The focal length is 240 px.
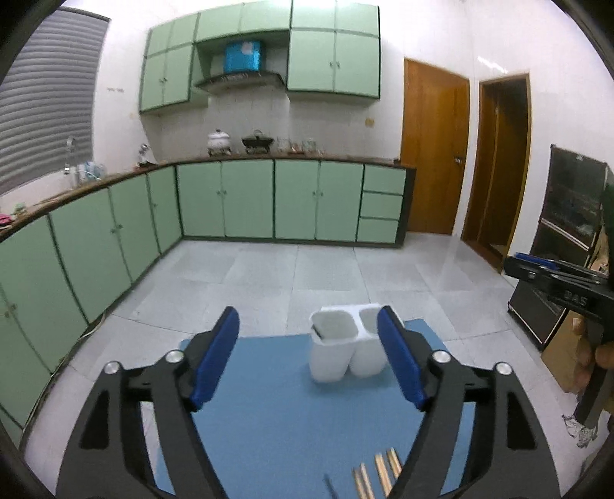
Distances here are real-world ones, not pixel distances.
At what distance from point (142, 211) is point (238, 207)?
841 mm

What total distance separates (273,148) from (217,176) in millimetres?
579

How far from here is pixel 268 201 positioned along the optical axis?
1948 millimetres

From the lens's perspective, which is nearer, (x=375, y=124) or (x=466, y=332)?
(x=466, y=332)

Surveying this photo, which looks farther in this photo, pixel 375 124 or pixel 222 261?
pixel 375 124

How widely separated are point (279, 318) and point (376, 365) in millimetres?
936

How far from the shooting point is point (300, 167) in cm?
181.5

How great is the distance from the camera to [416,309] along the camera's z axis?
1334 mm

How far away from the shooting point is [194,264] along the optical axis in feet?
5.617

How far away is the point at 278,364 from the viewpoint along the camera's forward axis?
40.8cm

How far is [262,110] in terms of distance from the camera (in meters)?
2.059

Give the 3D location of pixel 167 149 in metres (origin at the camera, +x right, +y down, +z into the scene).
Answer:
(-1.635, -1.183, 2.183)

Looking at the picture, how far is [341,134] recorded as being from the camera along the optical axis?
85.12 inches

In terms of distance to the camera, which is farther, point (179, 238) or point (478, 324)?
point (179, 238)

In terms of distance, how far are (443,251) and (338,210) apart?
3.940 feet

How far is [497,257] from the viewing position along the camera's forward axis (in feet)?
6.703

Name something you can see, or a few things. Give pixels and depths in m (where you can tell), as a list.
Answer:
- dark cabinet (567,238)
- dark thin utensil (329,486)
- grey tiled floor (307,268): 1.750 m
- white utensil holder (343,345): 0.316 m
- blue mat (276,414): 0.312 m
- cardboard box (567,352)

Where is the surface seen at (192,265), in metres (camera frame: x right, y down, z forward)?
(-0.907, 0.109, 1.685)
